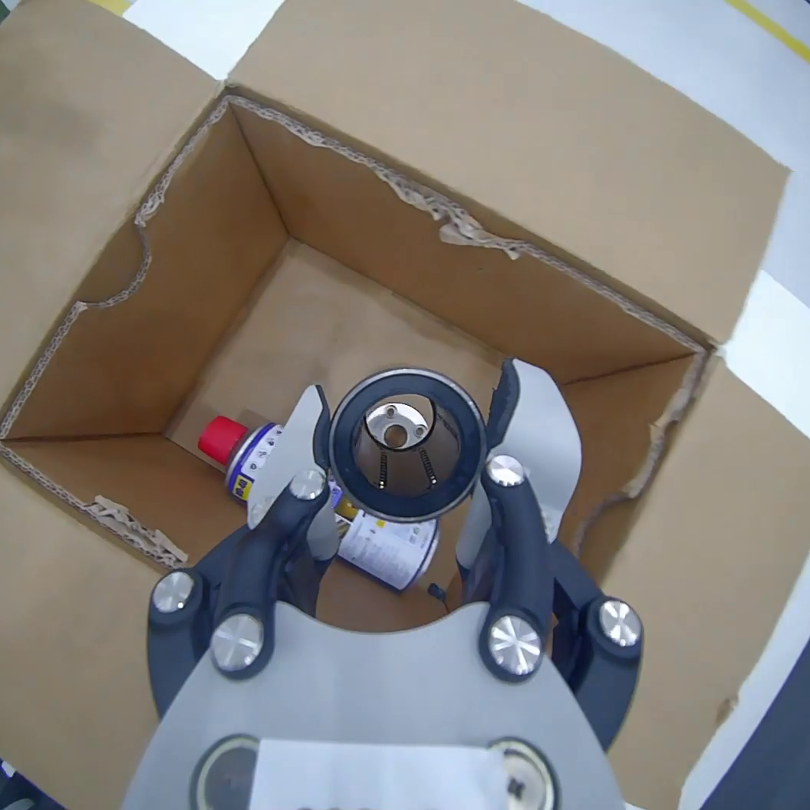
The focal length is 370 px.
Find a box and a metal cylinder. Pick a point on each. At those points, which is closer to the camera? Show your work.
Box: pixel (406, 251), depth ≈ 25.5 cm
Metal cylinder: pixel (445, 489), depth ≈ 10.8 cm
Comparison: 10.8 < 25.5
Answer: metal cylinder
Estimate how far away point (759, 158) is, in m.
0.187
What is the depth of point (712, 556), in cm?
18.0
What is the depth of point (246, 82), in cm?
18.8
